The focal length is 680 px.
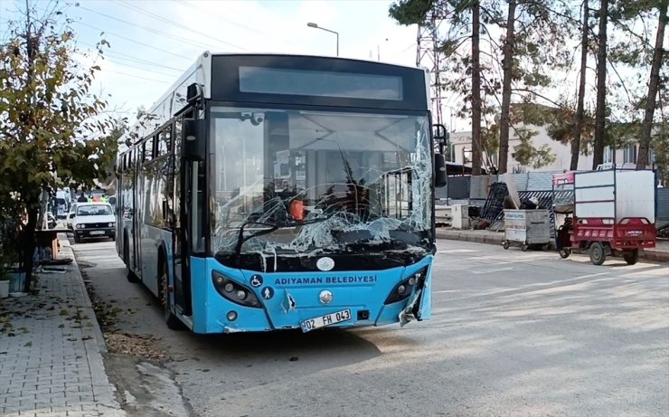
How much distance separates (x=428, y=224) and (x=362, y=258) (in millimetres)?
890

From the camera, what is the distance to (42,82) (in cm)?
986

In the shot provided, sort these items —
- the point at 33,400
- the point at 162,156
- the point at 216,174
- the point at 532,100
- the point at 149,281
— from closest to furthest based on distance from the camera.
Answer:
the point at 33,400
the point at 216,174
the point at 162,156
the point at 149,281
the point at 532,100

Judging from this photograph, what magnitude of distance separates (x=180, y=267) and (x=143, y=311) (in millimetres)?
3593

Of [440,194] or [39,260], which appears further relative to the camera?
[440,194]

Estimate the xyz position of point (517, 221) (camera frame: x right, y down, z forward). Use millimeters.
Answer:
(5757, 398, 21359)

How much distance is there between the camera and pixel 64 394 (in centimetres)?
552

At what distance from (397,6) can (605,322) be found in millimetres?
25629

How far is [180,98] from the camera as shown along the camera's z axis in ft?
26.5

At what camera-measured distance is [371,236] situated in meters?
7.18

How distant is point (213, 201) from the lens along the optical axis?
265 inches

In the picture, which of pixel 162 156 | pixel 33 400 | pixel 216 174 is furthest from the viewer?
pixel 162 156

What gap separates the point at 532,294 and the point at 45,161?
825 centimetres

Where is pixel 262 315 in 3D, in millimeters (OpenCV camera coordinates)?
(-728, 1080, 6879)

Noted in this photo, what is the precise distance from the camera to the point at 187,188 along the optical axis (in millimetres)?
7086

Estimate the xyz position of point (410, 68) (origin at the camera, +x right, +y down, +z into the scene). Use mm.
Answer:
(850, -1559, 7559)

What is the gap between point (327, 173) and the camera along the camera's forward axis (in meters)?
7.01

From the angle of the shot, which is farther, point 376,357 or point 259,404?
point 376,357

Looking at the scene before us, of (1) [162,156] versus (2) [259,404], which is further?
(1) [162,156]

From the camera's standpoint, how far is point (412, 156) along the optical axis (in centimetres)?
740

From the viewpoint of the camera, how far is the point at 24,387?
19.0 ft

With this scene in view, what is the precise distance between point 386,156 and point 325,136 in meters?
0.71

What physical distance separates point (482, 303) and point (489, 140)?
35684mm
